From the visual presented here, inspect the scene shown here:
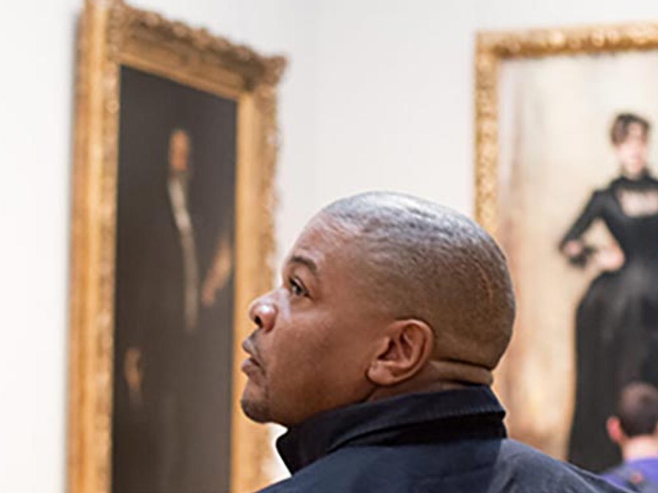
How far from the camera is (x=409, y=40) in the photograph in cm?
1278

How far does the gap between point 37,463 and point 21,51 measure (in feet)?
6.55

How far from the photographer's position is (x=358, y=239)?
10.4ft

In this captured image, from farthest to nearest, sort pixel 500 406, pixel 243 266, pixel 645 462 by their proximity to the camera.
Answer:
pixel 243 266 → pixel 645 462 → pixel 500 406

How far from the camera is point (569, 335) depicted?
40.1ft

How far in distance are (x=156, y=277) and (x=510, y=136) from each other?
2814mm

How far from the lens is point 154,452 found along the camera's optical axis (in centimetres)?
1064

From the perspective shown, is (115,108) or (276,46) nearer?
(115,108)

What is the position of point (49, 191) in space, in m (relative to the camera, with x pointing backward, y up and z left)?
(-9.97, 0.27, 1.38)

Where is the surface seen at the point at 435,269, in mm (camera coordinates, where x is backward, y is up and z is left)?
(-3166, -37, -165)

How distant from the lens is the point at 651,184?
12111mm

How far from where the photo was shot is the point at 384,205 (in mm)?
3166

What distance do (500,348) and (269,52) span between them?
30.2 feet

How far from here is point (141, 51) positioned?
34.8 feet

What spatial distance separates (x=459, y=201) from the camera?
12.6 meters

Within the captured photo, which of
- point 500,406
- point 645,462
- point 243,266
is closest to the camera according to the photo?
point 500,406

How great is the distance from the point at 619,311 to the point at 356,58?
2.35 meters

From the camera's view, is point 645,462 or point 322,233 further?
point 645,462

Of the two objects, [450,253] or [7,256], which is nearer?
[450,253]

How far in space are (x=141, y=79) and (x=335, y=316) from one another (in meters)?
7.61

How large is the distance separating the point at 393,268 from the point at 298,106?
31.5 feet

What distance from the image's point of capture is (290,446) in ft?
10.5

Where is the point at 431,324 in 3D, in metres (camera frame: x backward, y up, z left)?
(-3.17, -0.12, -0.16)
